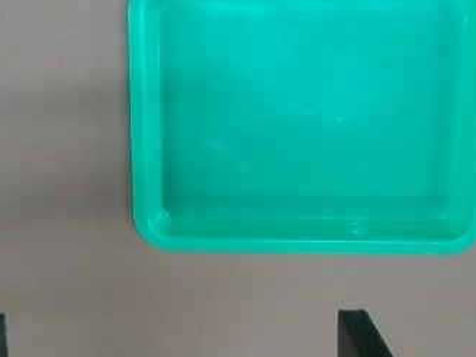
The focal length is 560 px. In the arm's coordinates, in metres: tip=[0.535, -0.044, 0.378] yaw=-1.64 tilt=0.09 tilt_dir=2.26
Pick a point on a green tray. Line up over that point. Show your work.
Green tray: at (317, 106)
Going straight down, the gripper lands at: (219, 109)
Error right in the image ≈ 0.092 m
Error up in the image ≈ 0.002 m
Image right, in the arm's axes = (cos(yaw), sin(yaw)) = (cos(-1.64), sin(-1.64)) = (-0.069, -0.998)
Image up, in the arm's axes = (-sin(yaw), cos(yaw)) = (0.998, -0.069)
Move = error right · image right + error up · image up = 0.092 · (-0.069, -0.998) + 0.002 · (0.998, -0.069) = (-0.004, -0.092) m
Target = tip + move = (0.535, -0.044) + (-0.004, -0.092) = (0.531, -0.136) m
Length of the move = √((-0.004)² + (-0.092)²) = 0.092 m
Lined up before the move (within 0.02 m)? 0.092 ≥ 0.02, so no
